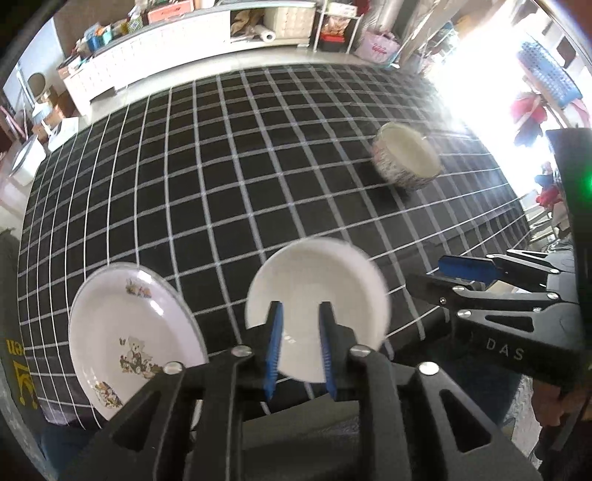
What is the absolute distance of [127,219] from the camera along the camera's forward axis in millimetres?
224

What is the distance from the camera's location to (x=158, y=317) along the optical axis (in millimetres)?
184

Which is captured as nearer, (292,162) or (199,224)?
(199,224)

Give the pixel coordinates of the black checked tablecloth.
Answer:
(222, 167)

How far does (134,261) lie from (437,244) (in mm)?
386

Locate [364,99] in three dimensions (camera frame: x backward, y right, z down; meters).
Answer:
(-0.352, 0.124, -0.283)

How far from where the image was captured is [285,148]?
28.2cm

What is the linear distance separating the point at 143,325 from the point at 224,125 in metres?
0.282

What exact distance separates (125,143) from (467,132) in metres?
0.732

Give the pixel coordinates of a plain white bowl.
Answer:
(318, 292)

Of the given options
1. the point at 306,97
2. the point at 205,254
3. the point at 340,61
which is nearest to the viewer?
the point at 205,254

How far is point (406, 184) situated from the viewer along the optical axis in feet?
0.829

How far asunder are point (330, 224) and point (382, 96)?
33.3 centimetres

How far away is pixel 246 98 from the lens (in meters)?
0.311

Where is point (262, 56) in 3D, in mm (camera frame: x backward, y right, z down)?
(-1037, -231, -1204)

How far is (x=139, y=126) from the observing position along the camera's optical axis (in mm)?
271

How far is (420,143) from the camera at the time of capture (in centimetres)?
26.7

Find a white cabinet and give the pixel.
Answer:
(192, 41)

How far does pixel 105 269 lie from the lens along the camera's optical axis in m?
0.158

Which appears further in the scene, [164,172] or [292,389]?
[164,172]
